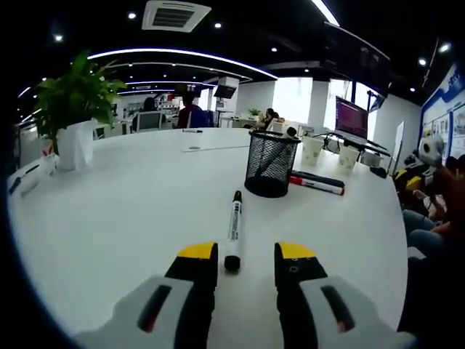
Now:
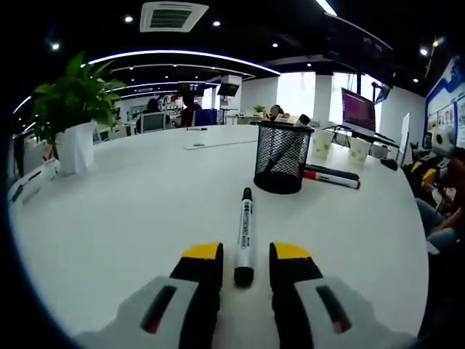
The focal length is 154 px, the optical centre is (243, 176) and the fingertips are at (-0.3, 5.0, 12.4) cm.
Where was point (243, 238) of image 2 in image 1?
[232, 233]
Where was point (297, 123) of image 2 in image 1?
[285, 135]
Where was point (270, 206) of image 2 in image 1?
[259, 208]
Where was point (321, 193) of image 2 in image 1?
[306, 197]
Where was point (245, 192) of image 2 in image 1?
[236, 194]
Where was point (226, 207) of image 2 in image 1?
[218, 207]
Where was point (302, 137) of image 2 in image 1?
[290, 147]
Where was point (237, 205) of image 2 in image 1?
[228, 205]
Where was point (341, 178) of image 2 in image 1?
[326, 185]
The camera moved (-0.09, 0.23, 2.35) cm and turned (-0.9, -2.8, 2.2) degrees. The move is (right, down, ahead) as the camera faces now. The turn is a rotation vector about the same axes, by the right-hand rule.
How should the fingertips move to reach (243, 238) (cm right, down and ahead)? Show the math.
Same point in image 1: (232, 233)
Lens distortion: small
Corrected for the turn = (232, 233) rotated by (0.9, 2.8, -2.2) degrees = (242, 230)
Disparity in y = 230 - 238 = -8 px, too small to triangulate
Depth by eye ~ 12.2 cm
Right of the camera ~ 0.0 cm
Down from the camera ~ 5.2 cm
Offset = (right, down, depth) - fingertips = (0.0, 5.2, 12.2) - (-0.3, 5.0, 12.4) = (0.3, 0.2, -0.2) cm
Between the fingers? yes
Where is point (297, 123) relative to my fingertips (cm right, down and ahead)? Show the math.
Same point in image 1: (285, 135)
Lens distortion: small
Corrected for the turn = (285, 135) rotated by (0.9, 2.8, -2.2) degrees = (292, 130)
Disparity in y = 130 - 123 = 7 px, too small to triangulate
Depth by eye ~ 18.1 cm
Right of the camera ~ 7.0 cm
Down from the camera ~ -6.8 cm
Offset = (right, down, depth) - fingertips = (7.0, -6.8, 18.1) - (-0.3, 5.0, 12.4) = (7.3, -11.8, 5.7) cm
Between the fingers? no
